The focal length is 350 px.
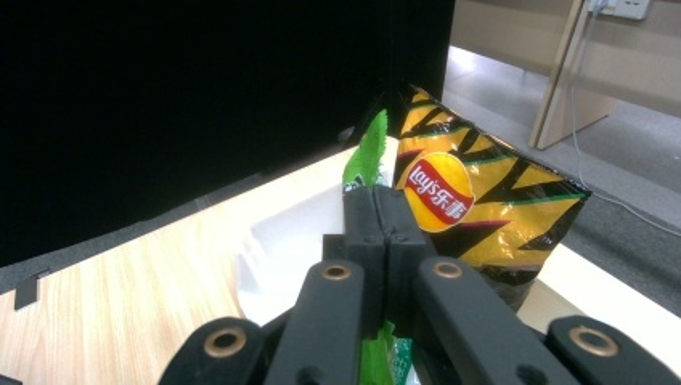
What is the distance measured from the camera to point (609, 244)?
1.206 meters

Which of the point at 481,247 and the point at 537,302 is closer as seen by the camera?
the point at 481,247

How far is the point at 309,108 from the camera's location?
4.617ft

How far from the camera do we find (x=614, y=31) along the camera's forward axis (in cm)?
120.0

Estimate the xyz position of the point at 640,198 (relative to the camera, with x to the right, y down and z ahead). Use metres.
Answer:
(1.173, 0.021, 1.353)

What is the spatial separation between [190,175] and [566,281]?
1249mm

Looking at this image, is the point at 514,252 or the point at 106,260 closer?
the point at 514,252

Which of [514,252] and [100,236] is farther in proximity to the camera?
[100,236]

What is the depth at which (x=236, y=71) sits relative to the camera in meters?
1.191

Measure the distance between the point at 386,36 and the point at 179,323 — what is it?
1238 mm

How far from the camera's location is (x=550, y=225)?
0.576ft

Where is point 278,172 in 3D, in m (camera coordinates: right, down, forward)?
(-0.265, -0.088, 1.522)

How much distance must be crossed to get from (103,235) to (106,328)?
1096 millimetres

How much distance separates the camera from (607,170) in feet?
4.886

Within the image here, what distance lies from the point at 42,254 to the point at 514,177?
1.539 meters

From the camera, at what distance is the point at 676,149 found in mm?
1565

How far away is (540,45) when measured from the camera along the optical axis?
4.692 feet

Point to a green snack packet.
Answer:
[367,153]
